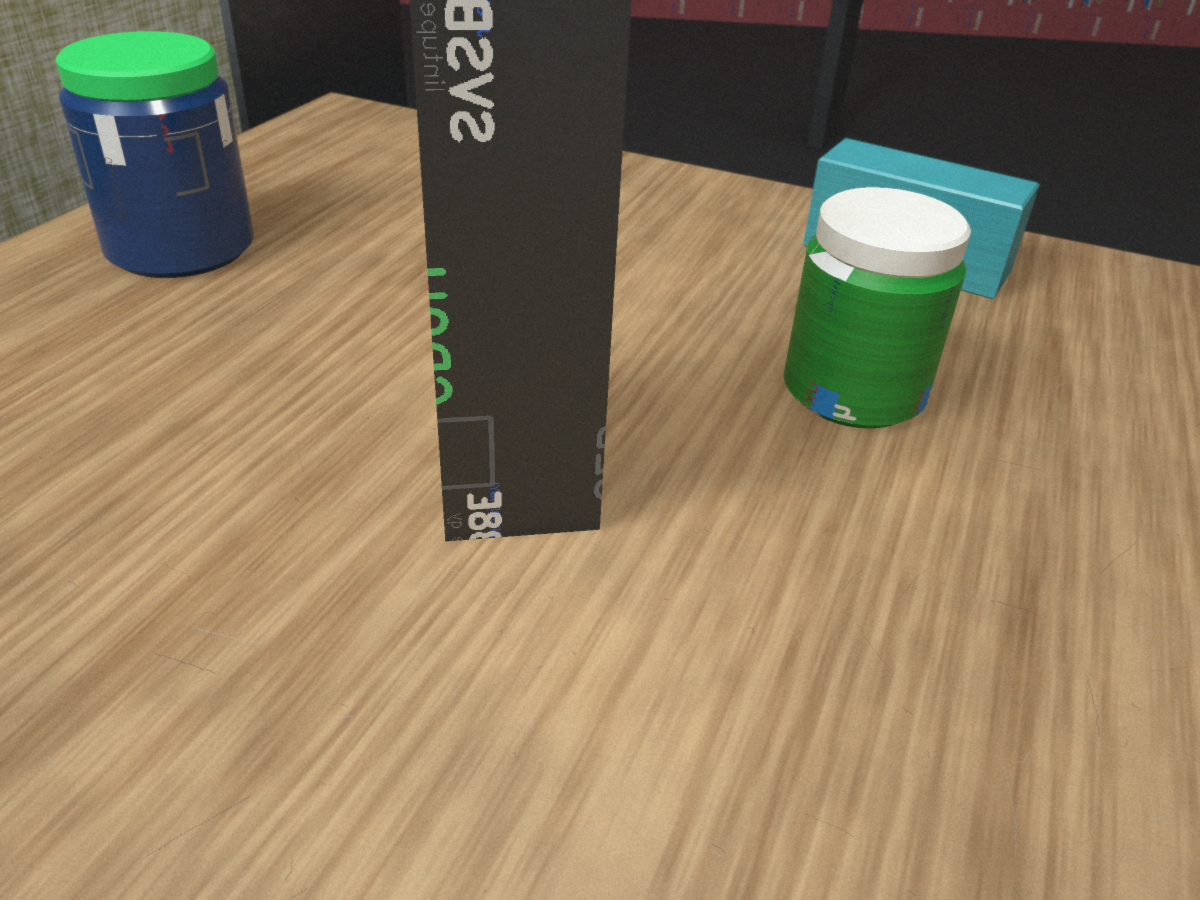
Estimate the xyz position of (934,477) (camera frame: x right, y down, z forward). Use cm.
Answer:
(14.8, 1.2, 44.0)

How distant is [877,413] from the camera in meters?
0.455

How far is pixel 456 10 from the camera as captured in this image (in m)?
0.275

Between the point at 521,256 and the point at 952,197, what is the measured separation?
335mm

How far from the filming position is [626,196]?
0.674 metres

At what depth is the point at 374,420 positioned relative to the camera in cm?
45.5

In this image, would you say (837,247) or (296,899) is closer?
(296,899)

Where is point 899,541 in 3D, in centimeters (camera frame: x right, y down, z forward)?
(12.2, 3.7, 40.5)

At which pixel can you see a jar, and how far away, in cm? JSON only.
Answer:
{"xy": [156, 152], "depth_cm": 50.7}

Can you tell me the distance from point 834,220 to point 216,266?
0.343 m

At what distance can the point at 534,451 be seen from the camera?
37.2cm

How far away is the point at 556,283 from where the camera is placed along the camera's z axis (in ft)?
1.086

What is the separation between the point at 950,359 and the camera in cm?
52.2

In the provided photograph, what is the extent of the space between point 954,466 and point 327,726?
0.951ft

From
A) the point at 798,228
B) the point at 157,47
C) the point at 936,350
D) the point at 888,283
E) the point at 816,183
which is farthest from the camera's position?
the point at 798,228

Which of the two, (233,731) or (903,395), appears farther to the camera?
(903,395)

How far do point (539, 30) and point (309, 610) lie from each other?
0.213 metres

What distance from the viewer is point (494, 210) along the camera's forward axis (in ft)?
1.024
